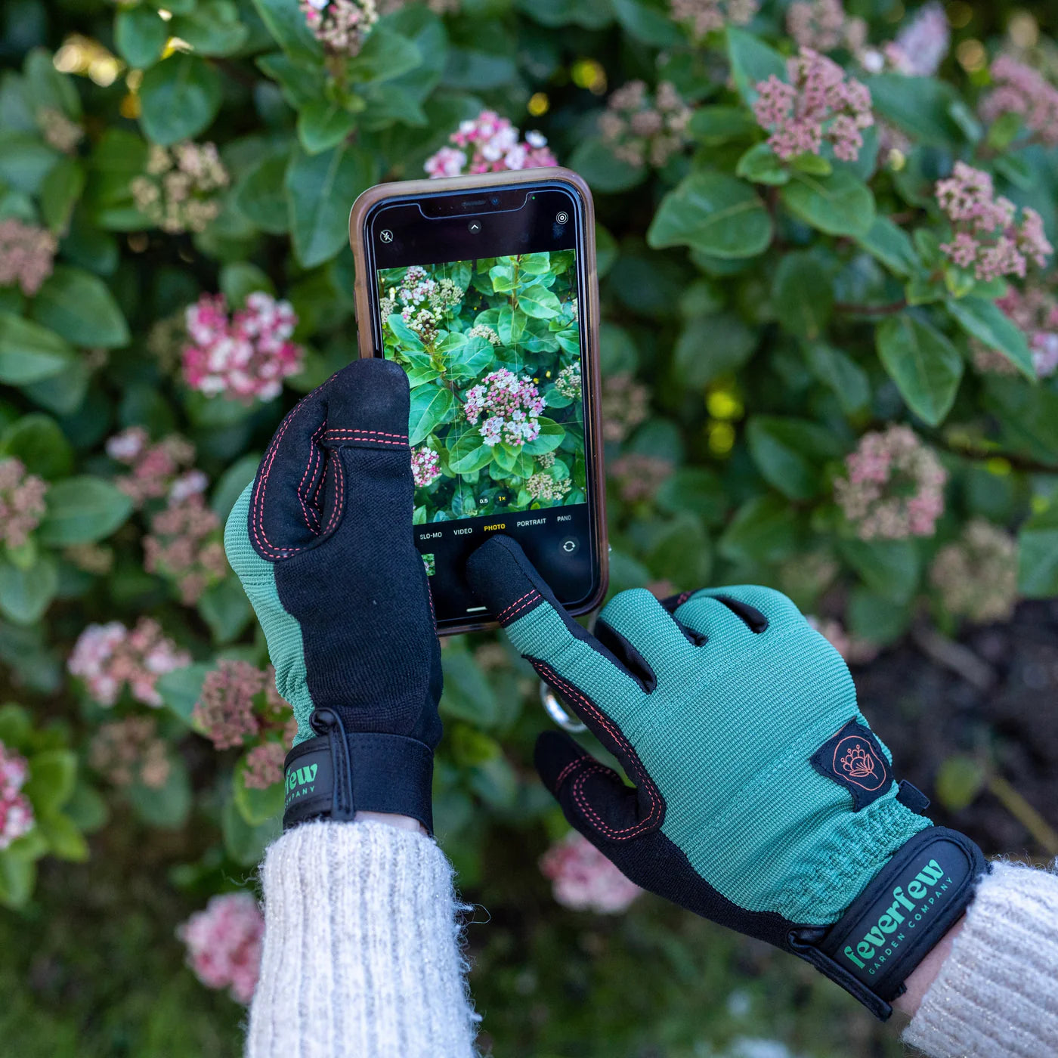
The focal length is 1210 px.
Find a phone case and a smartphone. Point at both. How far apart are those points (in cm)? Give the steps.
Phone case: at (590, 296), depth ~ 44.1 cm
Smartphone: at (492, 372), depth ~ 44.7 cm
Difference across the image ~ 4.5 cm
Depth difference = 44.7 - 44.1 = 0.6 cm
Distance = sqrt(difference across the image**2 + depth difference**2) = sqrt(4.5**2 + 0.6**2) = 4.5 cm
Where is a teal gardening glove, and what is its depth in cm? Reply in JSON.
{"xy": [738, 774], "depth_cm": 42.1}
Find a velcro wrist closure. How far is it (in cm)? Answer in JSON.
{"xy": [897, 917], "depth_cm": 40.6}
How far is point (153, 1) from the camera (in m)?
0.49
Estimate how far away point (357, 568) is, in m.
0.41
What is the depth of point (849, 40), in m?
0.54
